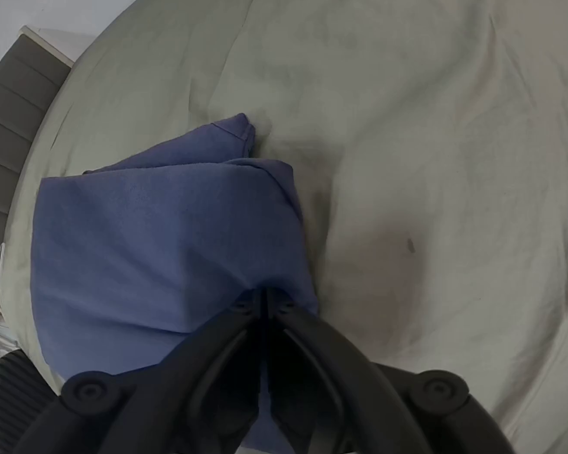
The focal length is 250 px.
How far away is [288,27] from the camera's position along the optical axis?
155 millimetres

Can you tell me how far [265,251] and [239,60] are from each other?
0.509 feet

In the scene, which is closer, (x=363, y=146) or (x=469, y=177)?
(x=469, y=177)

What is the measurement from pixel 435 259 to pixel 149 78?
31.1cm

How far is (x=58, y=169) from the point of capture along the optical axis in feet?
0.919

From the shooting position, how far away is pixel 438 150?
0.101m

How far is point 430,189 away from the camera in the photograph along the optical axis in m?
0.100

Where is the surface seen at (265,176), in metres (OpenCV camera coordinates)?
(-0.009, -0.024, 0.118)

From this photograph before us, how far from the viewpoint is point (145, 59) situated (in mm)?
243

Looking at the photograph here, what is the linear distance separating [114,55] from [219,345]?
560mm

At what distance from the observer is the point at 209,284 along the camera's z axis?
0.114 meters

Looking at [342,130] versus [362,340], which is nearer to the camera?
[362,340]

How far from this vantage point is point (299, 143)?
130mm

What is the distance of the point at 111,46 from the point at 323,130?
65.0 cm

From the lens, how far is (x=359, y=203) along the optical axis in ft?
0.370

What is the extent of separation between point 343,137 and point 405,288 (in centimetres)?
8.0

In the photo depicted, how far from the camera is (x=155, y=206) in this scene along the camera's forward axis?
114 millimetres

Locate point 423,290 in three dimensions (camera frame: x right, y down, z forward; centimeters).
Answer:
(6.0, 2.9, 9.6)

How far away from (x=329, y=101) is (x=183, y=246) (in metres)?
0.112

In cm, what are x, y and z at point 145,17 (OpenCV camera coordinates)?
(-30.1, -45.3, 34.1)

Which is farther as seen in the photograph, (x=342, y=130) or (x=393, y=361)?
(x=342, y=130)
